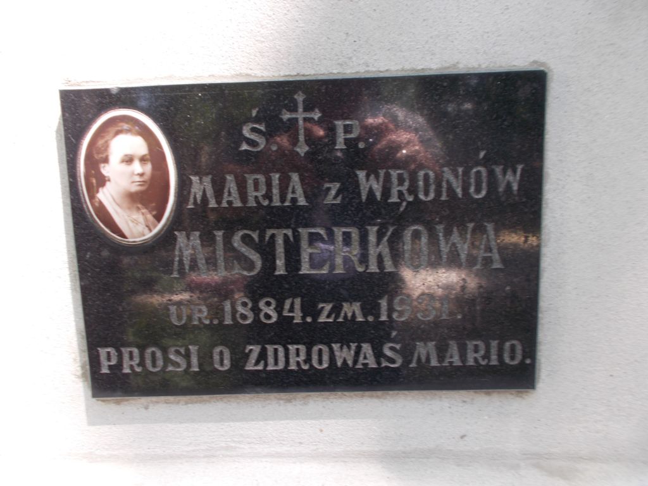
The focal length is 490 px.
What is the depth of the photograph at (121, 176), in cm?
46.7
